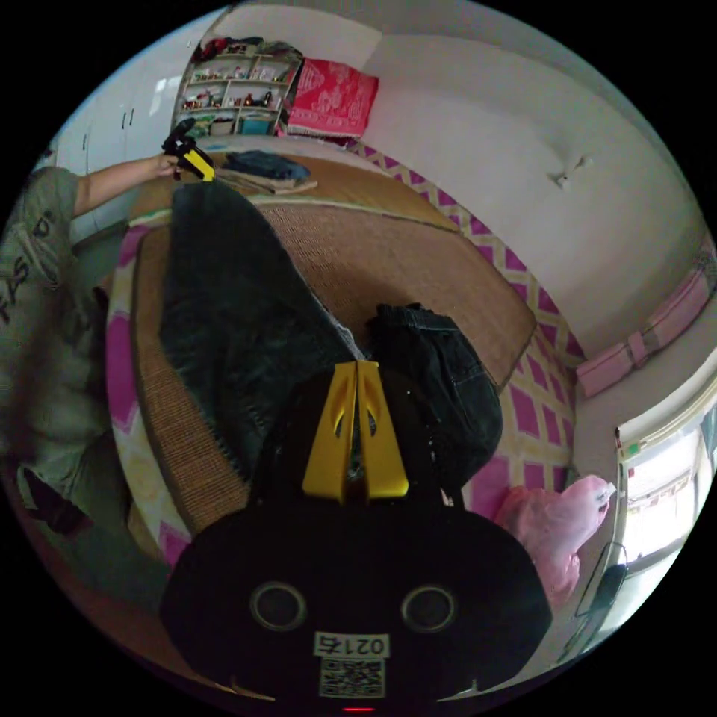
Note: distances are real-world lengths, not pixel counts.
* **direct distance the spot at pixel (178, 427)–the spot at pixel (526, 313):** 2298mm
* **direct distance the spot at pixel (325, 189)–the spot at pixel (478, 467):** 1604mm
* **direct distance the spot at pixel (511, 202)–the spot at pixel (248, 403):** 2737mm
* **camera range to the spot at pixel (325, 189):** 1070mm
